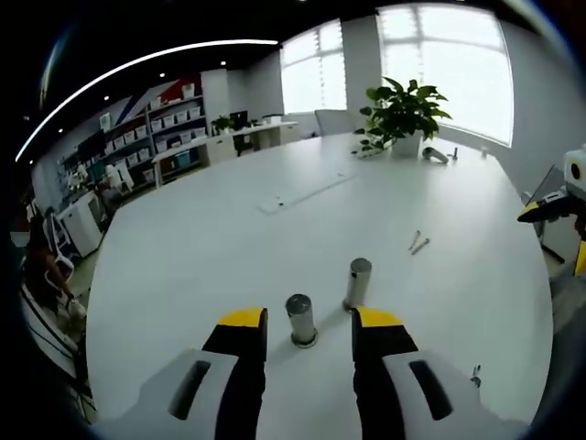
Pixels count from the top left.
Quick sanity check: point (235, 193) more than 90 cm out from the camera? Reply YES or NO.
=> NO
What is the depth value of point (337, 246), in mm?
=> 286
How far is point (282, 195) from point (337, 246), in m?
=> 0.215
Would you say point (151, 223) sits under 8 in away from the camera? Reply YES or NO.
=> NO
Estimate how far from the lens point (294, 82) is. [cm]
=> 314.5
